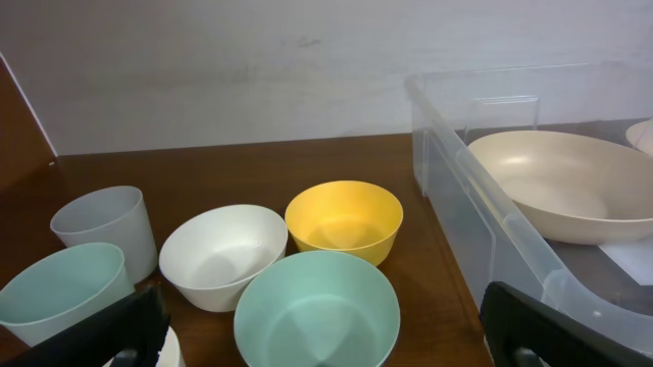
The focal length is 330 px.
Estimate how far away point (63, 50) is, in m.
0.541
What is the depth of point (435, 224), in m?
0.383
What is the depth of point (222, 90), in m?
0.576
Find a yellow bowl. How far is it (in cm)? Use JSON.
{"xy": [345, 214], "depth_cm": 39.8}
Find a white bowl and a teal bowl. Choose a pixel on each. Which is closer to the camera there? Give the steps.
White bowl: pixel (228, 244), depth ≈ 36.5 cm
Teal bowl: pixel (316, 320), depth ≈ 28.0 cm
Compare the depths: 28.0 < 36.5
Answer: teal bowl
